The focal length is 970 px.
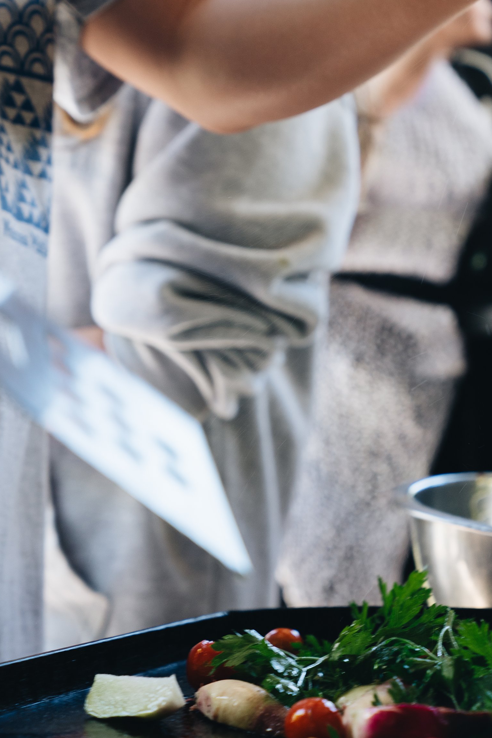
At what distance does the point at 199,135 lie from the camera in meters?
1.09

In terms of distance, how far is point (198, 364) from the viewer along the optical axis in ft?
3.76

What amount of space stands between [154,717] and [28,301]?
0.38 meters

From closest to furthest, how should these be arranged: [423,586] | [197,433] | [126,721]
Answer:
[126,721] < [423,586] < [197,433]

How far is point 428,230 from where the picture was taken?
1455 mm

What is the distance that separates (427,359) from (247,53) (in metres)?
0.75

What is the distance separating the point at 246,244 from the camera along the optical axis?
112 centimetres

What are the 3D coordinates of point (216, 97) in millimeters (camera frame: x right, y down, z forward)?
(-26, -245, 865)

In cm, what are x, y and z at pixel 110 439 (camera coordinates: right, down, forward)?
(-10, 5, 75)

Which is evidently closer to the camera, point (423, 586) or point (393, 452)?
point (423, 586)

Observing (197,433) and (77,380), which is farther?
(197,433)

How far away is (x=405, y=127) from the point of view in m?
1.38

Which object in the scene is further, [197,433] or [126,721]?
[197,433]

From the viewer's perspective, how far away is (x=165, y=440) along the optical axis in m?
0.90

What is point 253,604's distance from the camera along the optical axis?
48.6 inches

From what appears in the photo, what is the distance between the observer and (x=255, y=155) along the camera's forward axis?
42.7 inches

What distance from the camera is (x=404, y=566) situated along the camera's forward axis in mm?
1342

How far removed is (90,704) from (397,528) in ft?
2.77

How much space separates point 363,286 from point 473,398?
247mm

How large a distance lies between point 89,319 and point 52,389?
424 millimetres

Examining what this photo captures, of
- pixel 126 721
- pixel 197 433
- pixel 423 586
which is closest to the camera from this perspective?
pixel 126 721

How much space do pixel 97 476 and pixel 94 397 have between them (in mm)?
405

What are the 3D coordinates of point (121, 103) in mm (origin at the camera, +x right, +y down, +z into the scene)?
(-145, -308, 1116)
